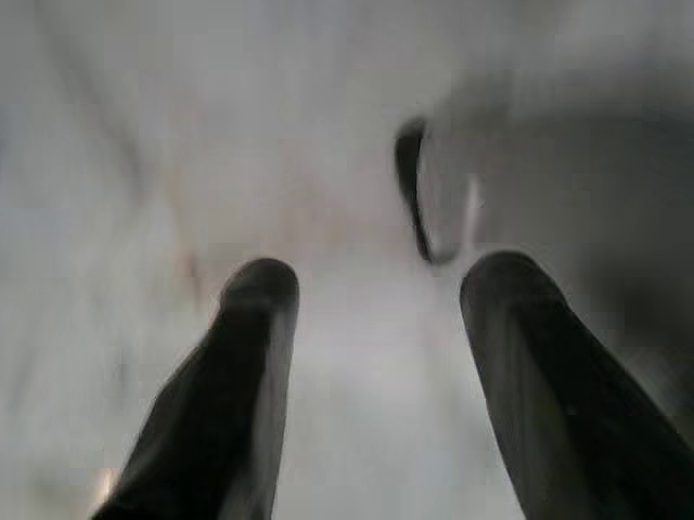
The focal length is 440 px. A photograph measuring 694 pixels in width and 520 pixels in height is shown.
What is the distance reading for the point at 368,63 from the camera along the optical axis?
1.855 ft

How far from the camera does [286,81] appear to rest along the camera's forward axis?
0.58m

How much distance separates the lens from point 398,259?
23.89 inches

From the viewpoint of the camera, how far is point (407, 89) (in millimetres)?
567

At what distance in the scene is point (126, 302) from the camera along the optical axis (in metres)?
0.65

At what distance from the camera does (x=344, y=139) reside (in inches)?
23.05

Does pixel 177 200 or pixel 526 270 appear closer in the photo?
pixel 526 270

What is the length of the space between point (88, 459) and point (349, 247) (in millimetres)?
581

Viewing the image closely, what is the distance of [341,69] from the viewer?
570 mm

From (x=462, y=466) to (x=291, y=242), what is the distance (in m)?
0.43

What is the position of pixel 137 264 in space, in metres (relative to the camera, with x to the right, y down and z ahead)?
(-0.314, 0.008, 0.642)

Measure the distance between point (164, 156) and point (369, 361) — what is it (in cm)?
41.6

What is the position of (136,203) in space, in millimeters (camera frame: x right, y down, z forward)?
(-308, -82, 625)

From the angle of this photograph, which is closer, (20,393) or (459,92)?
(459,92)

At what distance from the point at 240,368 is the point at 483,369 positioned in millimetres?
54

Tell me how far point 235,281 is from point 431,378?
0.59 m

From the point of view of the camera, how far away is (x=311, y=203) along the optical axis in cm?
60.5

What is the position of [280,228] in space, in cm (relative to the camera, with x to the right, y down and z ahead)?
(-9.6, -4.4, 61.4)

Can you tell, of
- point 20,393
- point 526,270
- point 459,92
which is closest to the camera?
point 526,270

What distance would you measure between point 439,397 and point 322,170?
1.207ft

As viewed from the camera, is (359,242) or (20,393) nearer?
(359,242)

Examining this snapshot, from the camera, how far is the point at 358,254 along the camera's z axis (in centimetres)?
61.1

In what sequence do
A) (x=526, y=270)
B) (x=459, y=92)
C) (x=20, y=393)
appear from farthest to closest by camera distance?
(x=20, y=393) → (x=459, y=92) → (x=526, y=270)
